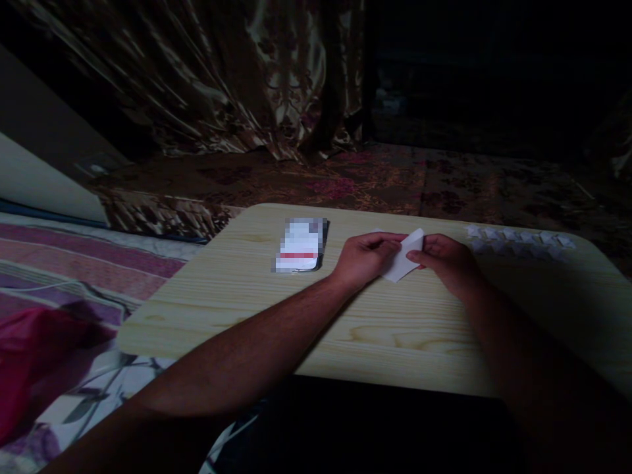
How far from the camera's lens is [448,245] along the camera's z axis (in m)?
0.271

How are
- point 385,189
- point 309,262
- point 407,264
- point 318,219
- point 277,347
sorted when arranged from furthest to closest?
1. point 385,189
2. point 318,219
3. point 309,262
4. point 407,264
5. point 277,347

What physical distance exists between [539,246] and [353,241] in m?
0.407

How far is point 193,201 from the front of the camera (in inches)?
36.59

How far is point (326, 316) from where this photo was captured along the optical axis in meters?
0.269

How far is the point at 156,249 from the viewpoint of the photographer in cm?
94.0

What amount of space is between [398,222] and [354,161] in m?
0.829

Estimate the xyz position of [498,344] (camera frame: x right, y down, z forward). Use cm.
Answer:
(22.5, 18.4, 21.0)

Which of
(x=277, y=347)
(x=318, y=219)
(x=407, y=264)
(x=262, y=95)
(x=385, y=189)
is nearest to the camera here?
(x=277, y=347)

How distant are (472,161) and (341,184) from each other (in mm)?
820

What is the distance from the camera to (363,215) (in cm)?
46.5

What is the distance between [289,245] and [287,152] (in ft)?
2.874

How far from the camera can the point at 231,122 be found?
1.115m

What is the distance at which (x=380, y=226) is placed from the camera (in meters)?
0.437

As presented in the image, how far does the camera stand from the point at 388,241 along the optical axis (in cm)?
29.0

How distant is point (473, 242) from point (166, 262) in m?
0.953

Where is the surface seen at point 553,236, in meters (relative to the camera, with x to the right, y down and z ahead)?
(0.517, -0.004, 0.337)

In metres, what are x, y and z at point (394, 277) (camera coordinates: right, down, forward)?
(0.125, 0.089, 0.322)

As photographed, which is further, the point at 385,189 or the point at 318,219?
the point at 385,189

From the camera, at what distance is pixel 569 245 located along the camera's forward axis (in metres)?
0.316

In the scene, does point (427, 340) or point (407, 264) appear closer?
point (427, 340)

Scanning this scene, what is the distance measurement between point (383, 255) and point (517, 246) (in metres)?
0.328

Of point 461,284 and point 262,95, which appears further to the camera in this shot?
point 262,95
